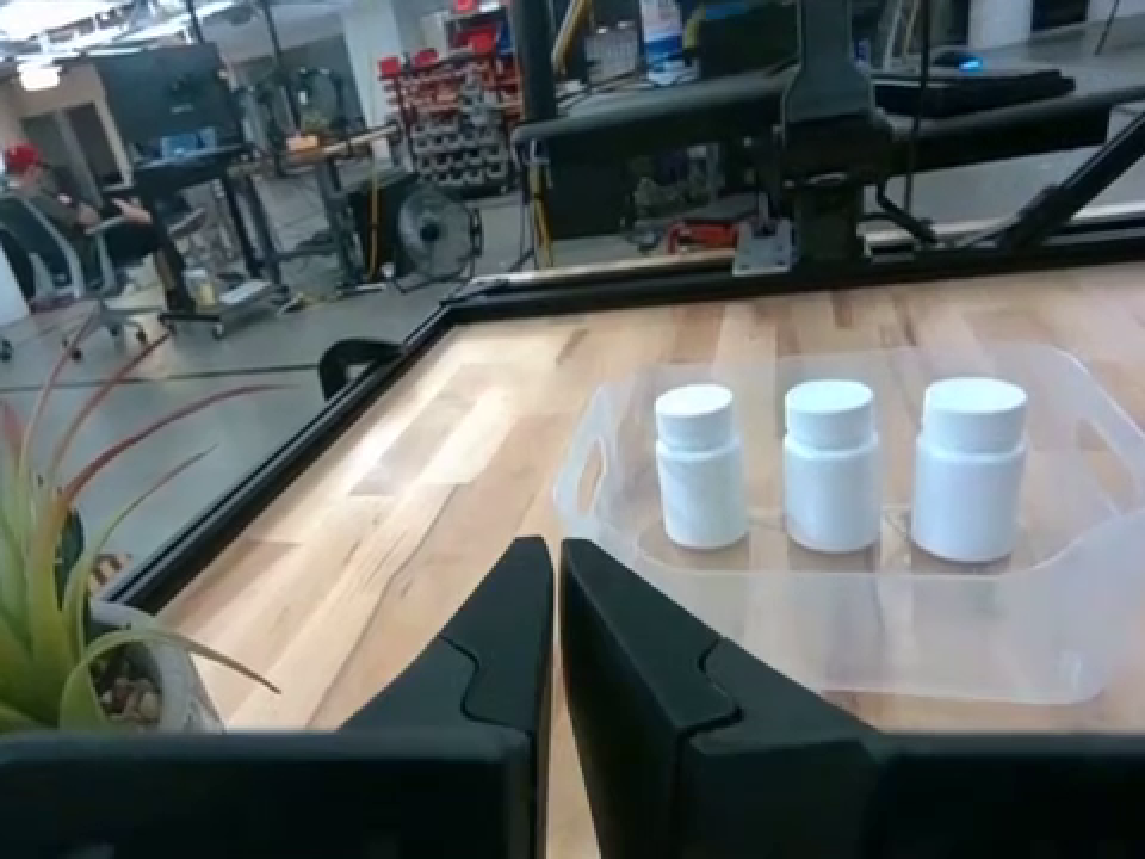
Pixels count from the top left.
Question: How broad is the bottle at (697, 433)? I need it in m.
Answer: Around 0.036 m

